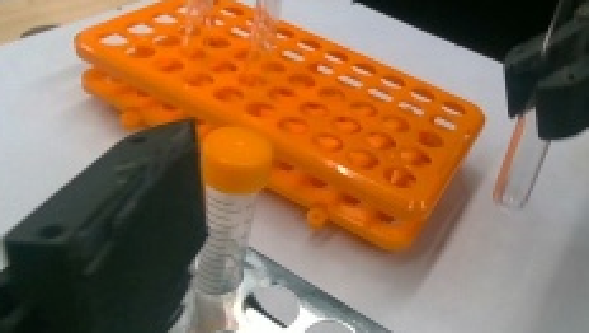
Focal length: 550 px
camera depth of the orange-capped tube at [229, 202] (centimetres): 17.0
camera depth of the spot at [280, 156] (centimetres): 30.6
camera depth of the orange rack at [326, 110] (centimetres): 33.2
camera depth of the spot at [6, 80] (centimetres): 40.0
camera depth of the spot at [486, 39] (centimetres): 108.8
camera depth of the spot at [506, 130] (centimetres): 42.2
